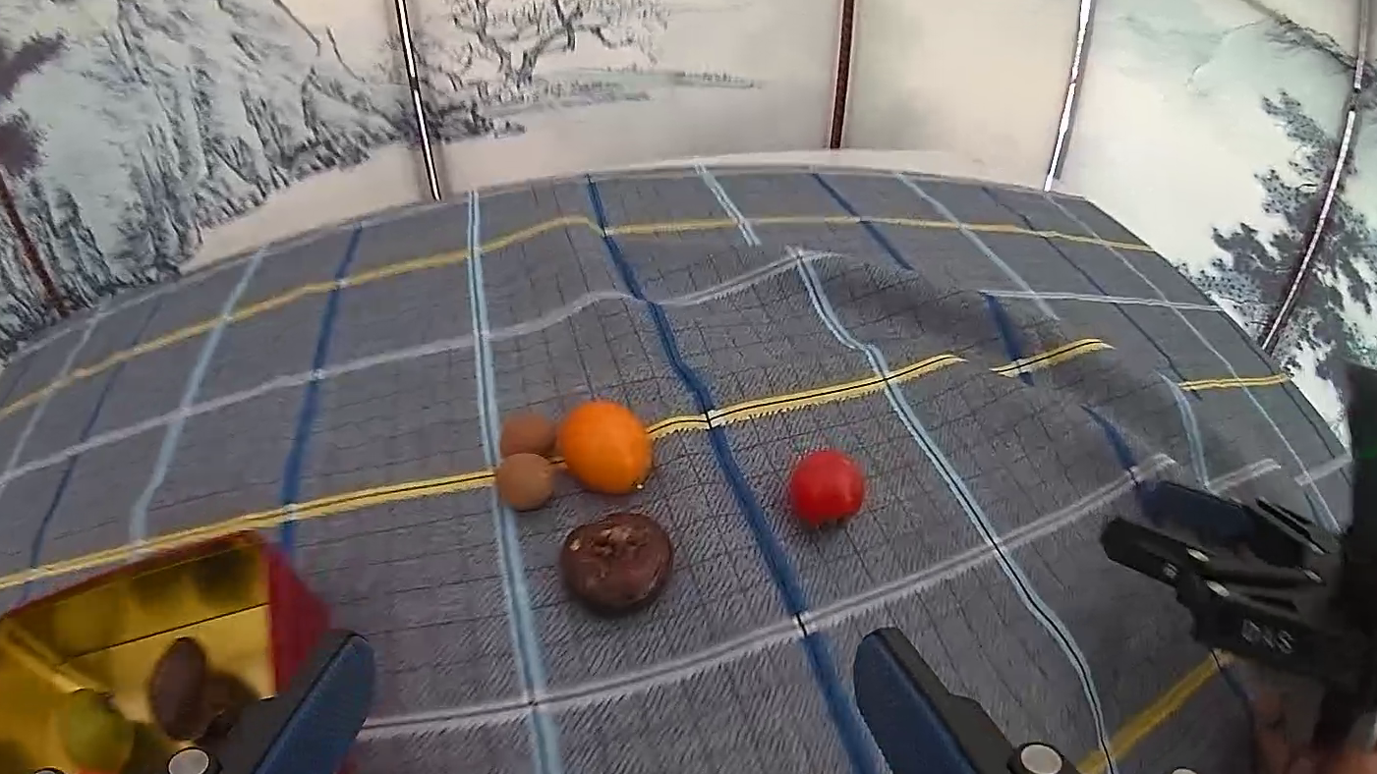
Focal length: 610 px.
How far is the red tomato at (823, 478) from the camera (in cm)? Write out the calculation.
Real size ≈ 3.1 cm
Opposite edges: (817, 450), (835, 523)
Size in pixels = √((835 - 817)² + (523 - 450)²) = 75 px
Depth = focal length · real size / size in pixels = 610 · 3.1 / 75 = 25.2 cm
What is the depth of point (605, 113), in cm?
59.1
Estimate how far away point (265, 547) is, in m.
0.189
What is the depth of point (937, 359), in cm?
31.3
